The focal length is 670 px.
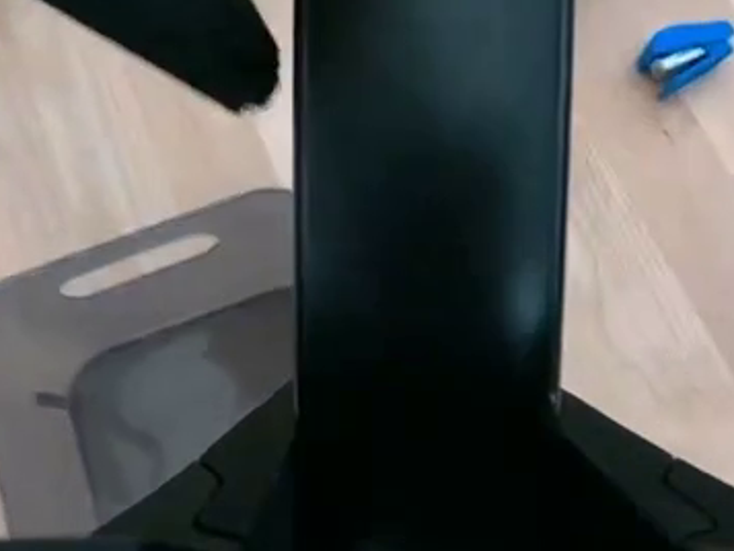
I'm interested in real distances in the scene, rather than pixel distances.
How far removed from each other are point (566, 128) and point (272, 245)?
0.587 ft

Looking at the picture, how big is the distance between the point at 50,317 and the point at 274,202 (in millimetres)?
92

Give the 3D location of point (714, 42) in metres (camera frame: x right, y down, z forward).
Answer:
(0.156, -0.105, 0.305)

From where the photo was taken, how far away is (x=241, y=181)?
305mm

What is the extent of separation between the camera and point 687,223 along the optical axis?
299 mm

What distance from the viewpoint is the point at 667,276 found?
292 millimetres

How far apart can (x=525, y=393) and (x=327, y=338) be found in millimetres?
23

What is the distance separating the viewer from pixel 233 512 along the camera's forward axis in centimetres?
6.1

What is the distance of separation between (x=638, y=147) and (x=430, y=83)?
26.6 cm

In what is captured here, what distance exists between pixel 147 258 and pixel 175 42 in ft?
0.52

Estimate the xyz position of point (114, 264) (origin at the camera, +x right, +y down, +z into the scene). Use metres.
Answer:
(-0.086, -0.004, 0.224)

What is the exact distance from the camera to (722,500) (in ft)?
0.21

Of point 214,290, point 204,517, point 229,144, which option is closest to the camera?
point 204,517

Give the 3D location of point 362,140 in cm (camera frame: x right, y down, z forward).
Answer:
(-0.1, -1.5, 7.4)

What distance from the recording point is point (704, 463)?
0.886 ft

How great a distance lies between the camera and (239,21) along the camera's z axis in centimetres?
8.5

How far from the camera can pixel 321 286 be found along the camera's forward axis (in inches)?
2.94

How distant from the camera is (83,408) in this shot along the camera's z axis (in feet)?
0.89

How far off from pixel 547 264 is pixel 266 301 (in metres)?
0.22

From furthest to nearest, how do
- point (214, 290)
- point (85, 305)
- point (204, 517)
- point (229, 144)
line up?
point (229, 144)
point (214, 290)
point (85, 305)
point (204, 517)

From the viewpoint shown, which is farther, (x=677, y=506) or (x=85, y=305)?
(x=85, y=305)

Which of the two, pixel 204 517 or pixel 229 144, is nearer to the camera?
pixel 204 517

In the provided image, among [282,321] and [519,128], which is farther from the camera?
[282,321]
